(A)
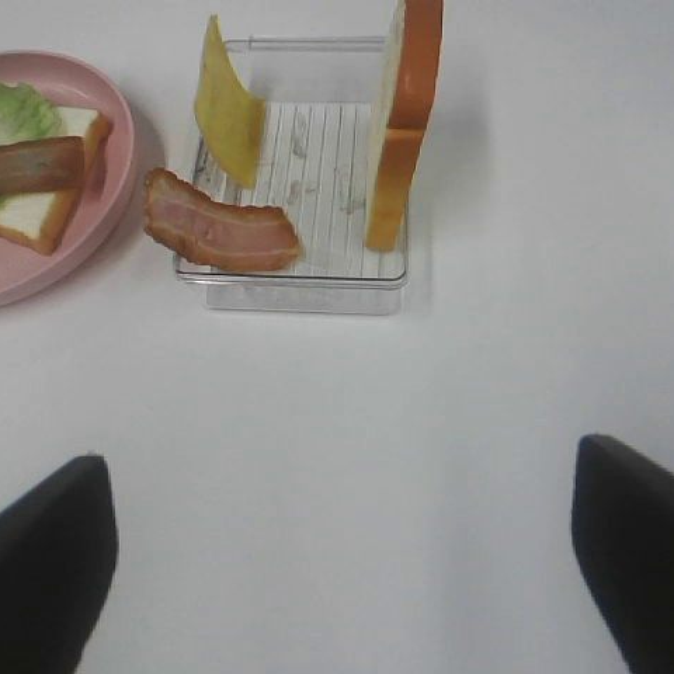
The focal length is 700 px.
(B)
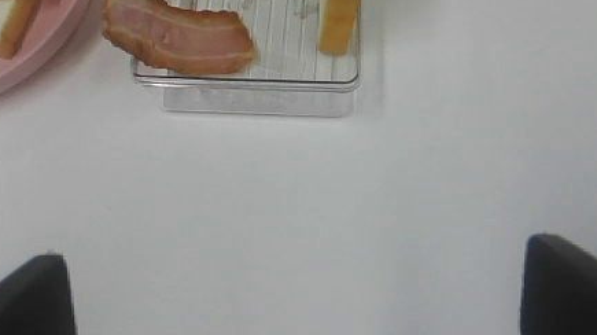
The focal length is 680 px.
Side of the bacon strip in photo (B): left.
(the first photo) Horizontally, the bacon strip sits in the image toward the left.
